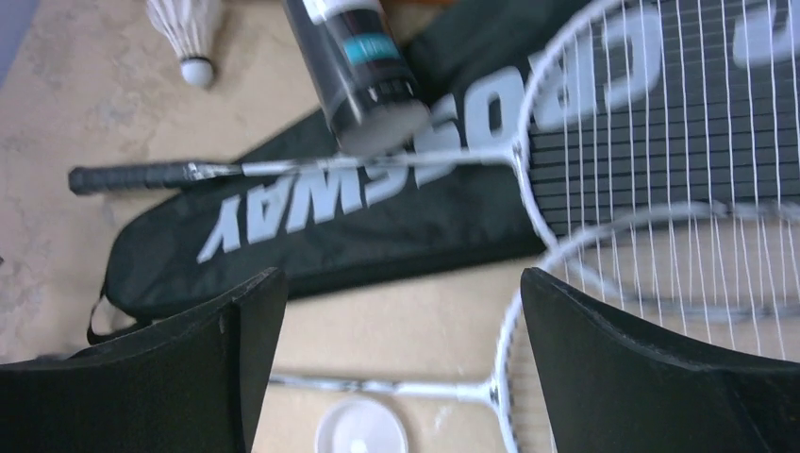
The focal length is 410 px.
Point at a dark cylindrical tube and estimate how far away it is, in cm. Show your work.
Location: (375, 112)
Endpoints: (315, 85), (398, 49)
Apparent span = √((398 - 315)² + (85 - 49)²) = 90 px
Real span ≈ 5.8 cm
Distance from the camera = focal length · real span / apparent span = 410 · 5.8 / 90 = 26.4 cm
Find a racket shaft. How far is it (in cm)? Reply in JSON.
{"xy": [440, 391], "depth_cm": 26.1}
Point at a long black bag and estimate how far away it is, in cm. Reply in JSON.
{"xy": [351, 226], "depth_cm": 31.0}
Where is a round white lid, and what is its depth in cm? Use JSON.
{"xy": [359, 428], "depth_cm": 27.9}
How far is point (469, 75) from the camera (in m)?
0.282
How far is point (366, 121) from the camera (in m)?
0.248
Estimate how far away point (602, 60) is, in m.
0.255
